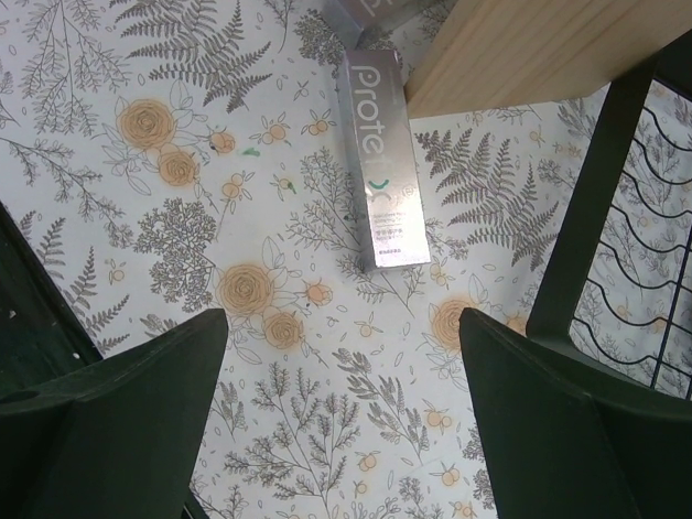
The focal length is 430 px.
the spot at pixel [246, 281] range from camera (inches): 12.9
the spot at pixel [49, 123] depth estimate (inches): 12.3
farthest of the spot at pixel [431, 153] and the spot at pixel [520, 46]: spot at pixel [431, 153]
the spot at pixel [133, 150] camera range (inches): 12.7
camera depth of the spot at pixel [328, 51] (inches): 14.4
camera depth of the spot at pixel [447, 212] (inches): 14.5
